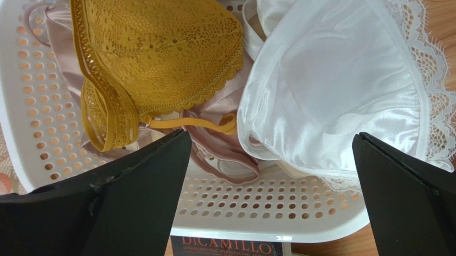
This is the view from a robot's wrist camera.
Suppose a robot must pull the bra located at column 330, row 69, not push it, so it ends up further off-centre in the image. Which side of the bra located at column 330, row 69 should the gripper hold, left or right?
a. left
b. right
b.

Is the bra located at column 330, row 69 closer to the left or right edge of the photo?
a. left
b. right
b.

